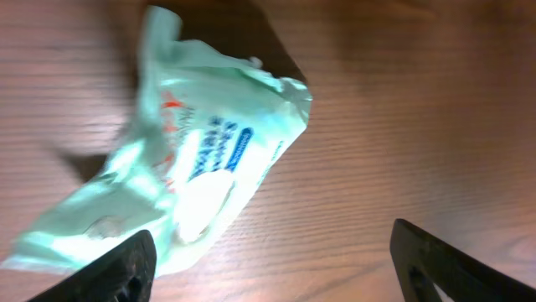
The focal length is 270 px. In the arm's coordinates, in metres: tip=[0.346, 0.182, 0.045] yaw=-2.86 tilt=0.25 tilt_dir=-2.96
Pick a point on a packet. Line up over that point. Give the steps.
Packet: pixel (220, 118)
Where the gripper would land: (240, 172)
Gap right in the picture: about -0.009 m
Gap up in the picture: about 0.039 m
Picture right, in the arm's axes = (cos(yaw), sin(yaw)) = (cos(-2.86), sin(-2.86)) = (-0.961, -0.278)
Picture up, in the arm's axes = (-sin(yaw), cos(yaw)) = (0.278, -0.961)
Move = gap right * picture right + gap up * picture up = -0.009 * (-0.961, -0.278) + 0.039 * (0.278, -0.961) = (0.019, -0.035) m
Goal = tip + move = (0.346, 0.182) + (0.019, -0.035) = (0.365, 0.147) m
Distance to move = sqrt(0.019^2 + (-0.035)^2) = 0.040 m
Lined up to begin with (within 0.02 m)? 0.040 >= 0.02, so no
